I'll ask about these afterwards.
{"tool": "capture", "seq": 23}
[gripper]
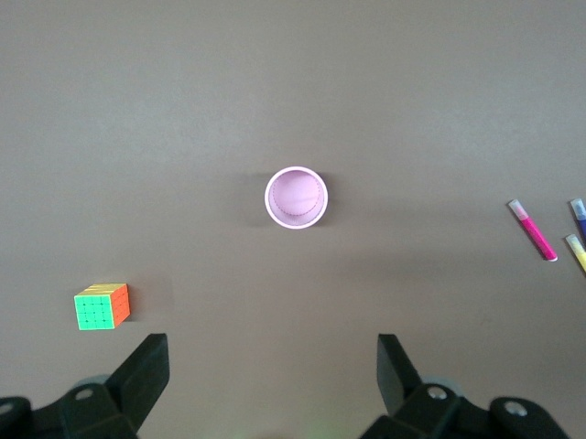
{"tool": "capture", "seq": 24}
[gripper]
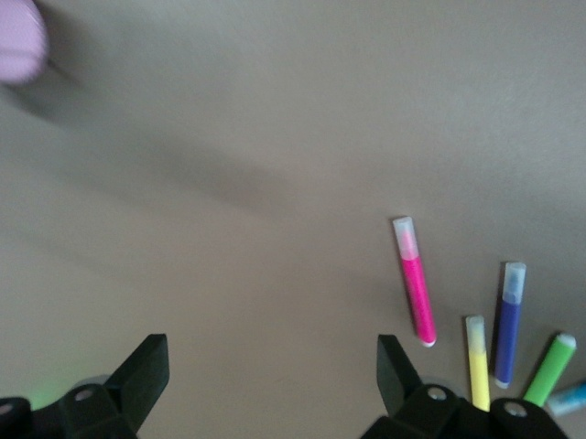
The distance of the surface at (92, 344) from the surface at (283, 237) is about 264 mm.
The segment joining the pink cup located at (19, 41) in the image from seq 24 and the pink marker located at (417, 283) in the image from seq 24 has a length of 391 mm.
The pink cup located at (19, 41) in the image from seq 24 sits 284 mm from the camera.
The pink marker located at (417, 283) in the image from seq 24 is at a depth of 321 mm.
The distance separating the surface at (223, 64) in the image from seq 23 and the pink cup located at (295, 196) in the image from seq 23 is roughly 246 mm.
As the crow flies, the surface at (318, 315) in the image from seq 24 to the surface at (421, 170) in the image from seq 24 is 169 mm.
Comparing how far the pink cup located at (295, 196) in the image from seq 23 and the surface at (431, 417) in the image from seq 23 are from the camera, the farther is the pink cup located at (295, 196) in the image from seq 23.
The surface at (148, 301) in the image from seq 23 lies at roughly 635 mm from the camera.
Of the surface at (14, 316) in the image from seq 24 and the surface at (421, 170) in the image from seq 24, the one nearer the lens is the surface at (421, 170) in the image from seq 24.
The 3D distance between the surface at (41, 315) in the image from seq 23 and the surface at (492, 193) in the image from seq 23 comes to 830 mm.
